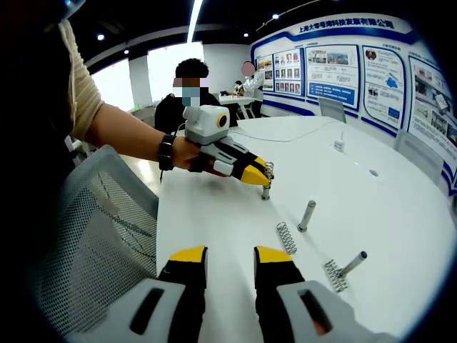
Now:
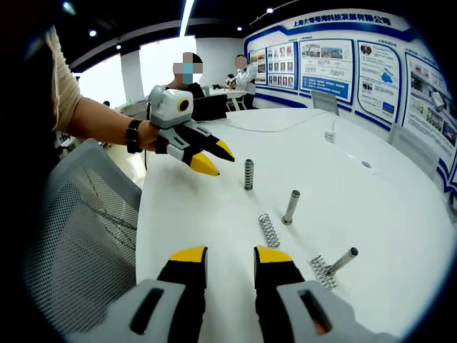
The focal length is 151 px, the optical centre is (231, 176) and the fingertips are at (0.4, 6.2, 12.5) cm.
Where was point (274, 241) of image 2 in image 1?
[291, 247]
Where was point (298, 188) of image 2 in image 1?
[313, 198]
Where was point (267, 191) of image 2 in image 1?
[283, 200]
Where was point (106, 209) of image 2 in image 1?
[122, 215]
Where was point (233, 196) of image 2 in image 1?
[252, 205]
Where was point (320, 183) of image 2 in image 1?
[332, 192]
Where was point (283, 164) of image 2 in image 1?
[296, 174]
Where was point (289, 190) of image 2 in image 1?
[305, 200]
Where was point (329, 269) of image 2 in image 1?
[341, 271]
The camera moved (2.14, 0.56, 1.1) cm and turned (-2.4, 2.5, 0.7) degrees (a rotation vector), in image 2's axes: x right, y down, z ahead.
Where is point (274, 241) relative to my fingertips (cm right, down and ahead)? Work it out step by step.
In image 1: (291, 247)
Lens distortion: too large to triangulate
Estimated depth ≈ 18.0 cm
Right of the camera ≈ 5.7 cm
Down from the camera ≈ 8.6 cm
Offset = (right, down, depth) - fingertips = (5.7, 8.6, 18.0) - (0.4, 6.2, 12.5) = (5.3, 2.4, 5.5) cm
Would closing now pinch that exact spot? no
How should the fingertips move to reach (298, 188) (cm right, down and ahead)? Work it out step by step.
In image 1: (313, 198)
Lens distortion: too large to triangulate
Estimated depth ≈ 26.7 cm
Right of the camera ≈ 12.7 cm
Down from the camera ≈ 2.2 cm
Offset = (right, down, depth) - fingertips = (12.7, 2.2, 26.7) - (0.4, 6.2, 12.5) = (12.3, -4.0, 14.2) cm
Would closing now pinch that exact spot? no
